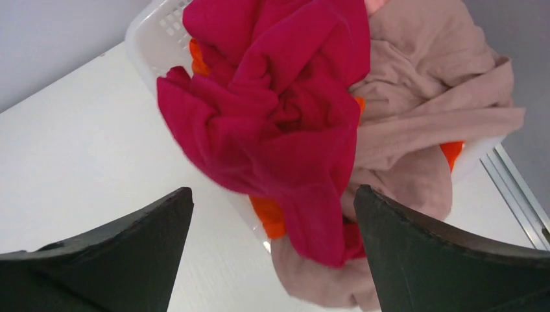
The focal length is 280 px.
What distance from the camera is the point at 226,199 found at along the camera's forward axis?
1.287 ft

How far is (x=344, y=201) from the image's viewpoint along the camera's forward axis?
10.05 inches

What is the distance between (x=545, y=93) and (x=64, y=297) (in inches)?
16.24

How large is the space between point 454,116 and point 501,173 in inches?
7.46

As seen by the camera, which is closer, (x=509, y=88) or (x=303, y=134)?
(x=303, y=134)

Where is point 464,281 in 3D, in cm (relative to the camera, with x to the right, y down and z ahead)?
(4.4, 2.8, 6.3)

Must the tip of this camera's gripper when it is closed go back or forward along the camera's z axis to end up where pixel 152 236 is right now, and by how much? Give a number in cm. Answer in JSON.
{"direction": "back", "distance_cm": 4.8}

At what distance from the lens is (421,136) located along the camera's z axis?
0.800 ft

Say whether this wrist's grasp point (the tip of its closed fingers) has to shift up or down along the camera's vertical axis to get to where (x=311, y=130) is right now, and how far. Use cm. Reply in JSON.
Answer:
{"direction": "up", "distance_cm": 3.8}

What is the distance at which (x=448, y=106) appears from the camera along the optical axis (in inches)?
9.93

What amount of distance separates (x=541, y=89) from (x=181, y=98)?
1.183 feet

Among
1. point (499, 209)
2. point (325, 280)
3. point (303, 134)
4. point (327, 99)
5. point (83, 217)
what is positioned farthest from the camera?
point (83, 217)

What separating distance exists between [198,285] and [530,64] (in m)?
0.471

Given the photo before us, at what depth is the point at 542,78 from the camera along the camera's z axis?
286mm

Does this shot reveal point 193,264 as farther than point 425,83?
Yes

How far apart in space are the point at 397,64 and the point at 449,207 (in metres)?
0.138

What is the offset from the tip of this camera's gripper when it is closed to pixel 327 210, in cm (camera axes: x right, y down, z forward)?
(3.9, 1.9, 4.6)

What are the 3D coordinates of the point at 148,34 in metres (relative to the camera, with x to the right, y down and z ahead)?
(-0.152, -0.148, 0.337)

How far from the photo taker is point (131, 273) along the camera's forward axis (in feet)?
0.286

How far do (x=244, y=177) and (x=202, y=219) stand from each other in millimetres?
225

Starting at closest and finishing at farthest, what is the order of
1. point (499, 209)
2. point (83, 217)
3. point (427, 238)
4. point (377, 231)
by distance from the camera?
point (427, 238)
point (377, 231)
point (499, 209)
point (83, 217)

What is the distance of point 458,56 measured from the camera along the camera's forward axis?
0.822 ft

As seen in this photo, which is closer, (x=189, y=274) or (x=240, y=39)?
(x=240, y=39)

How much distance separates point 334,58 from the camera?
222mm

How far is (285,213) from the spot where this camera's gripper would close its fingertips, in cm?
9.0

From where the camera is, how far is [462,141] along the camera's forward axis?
25.0 centimetres

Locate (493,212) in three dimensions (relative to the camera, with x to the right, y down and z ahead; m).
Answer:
(0.282, 0.071, 0.356)
